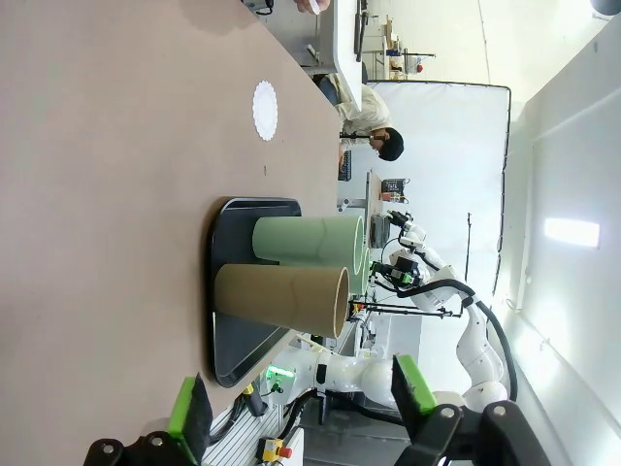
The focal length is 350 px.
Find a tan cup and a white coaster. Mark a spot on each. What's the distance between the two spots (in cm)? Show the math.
Tan cup: pixel (301, 298), depth ≈ 38.5 cm
White coaster: pixel (264, 101), depth ≈ 52.5 cm
Gap in the image plane ≈ 28.8 cm
Depth gap = 52.5 - 38.5 = 14.0 cm
Total distance = √(gap in the image plane² + depth gap²) = √(28.8² + 14.0²) = 32.0 cm
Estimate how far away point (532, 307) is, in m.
3.224
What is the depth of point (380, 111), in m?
2.357
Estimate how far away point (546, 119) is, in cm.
311.8
